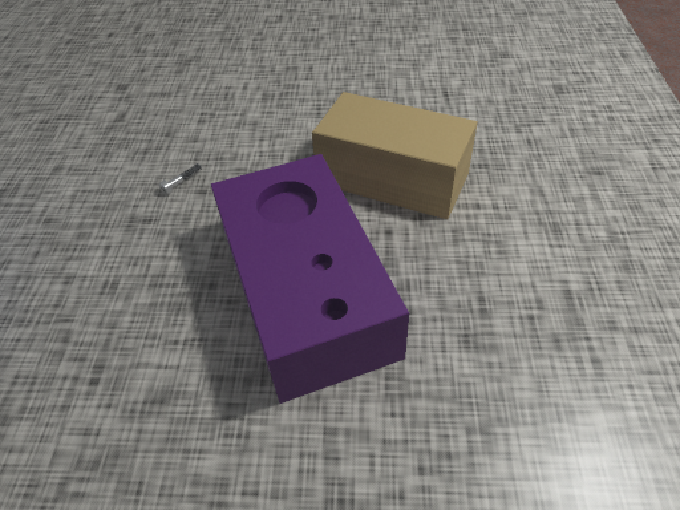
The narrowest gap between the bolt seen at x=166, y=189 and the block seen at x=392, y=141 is 8.0 cm.
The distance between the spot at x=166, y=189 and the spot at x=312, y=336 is 17.4 cm.
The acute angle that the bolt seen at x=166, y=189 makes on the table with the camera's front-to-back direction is 46°.
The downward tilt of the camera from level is 49°.
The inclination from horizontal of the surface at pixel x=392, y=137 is 0°.
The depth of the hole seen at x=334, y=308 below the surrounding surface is 1.1 cm.
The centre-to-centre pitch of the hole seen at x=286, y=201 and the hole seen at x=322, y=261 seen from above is 4.7 cm.
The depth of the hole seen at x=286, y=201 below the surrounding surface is 0.8 cm.
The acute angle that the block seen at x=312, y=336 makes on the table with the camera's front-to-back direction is 17°.
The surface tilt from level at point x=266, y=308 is 0°.
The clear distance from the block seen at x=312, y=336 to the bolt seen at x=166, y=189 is 5.3 cm.
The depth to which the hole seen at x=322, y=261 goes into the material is 0.7 cm.
